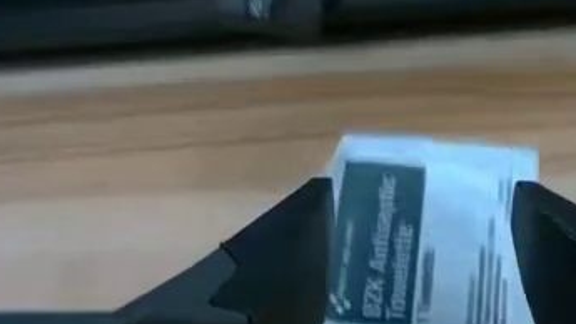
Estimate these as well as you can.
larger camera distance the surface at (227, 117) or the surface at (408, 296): surface at (227, 117)
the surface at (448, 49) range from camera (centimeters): 13.9
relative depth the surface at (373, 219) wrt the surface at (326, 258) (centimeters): 3.6
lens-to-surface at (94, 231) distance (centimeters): 14.9
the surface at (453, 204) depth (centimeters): 12.8
